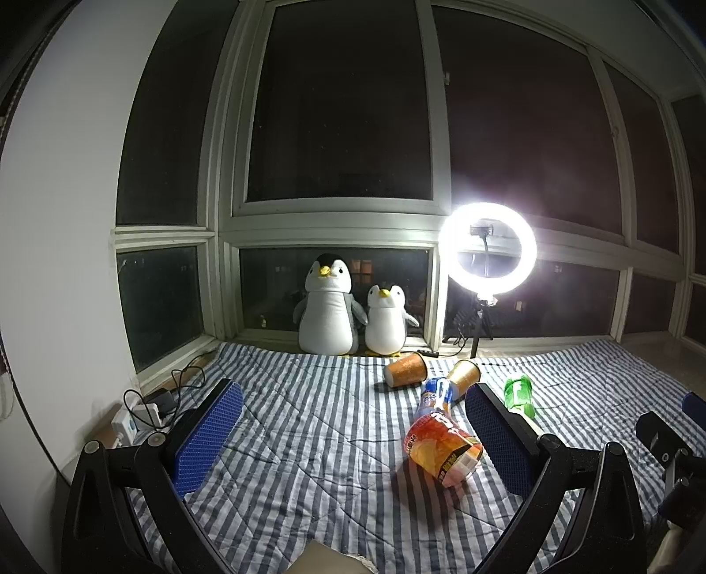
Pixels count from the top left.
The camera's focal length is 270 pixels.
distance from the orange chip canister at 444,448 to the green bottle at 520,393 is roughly 24.3 centimetres
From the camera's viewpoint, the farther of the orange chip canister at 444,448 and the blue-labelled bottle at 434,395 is the blue-labelled bottle.
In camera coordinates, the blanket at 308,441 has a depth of 40.9 centimetres.
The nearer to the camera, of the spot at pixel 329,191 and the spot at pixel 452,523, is the spot at pixel 452,523.
